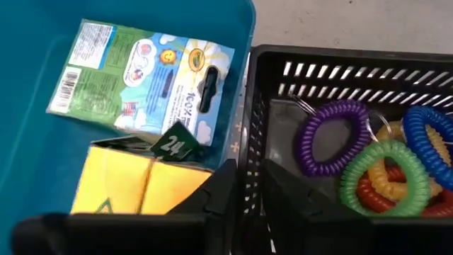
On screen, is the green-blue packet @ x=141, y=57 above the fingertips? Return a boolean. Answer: true
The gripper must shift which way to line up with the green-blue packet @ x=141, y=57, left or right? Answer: left
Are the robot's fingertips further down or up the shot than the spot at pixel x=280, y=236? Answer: up
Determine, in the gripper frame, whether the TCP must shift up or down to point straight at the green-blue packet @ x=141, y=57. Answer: up
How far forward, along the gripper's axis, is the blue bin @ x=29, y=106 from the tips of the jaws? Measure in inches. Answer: approximately 3.1 in
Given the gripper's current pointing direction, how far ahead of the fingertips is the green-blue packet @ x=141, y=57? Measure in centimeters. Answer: approximately 6.3 cm
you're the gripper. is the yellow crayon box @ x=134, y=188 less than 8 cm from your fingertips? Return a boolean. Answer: true
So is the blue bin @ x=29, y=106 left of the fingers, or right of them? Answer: left
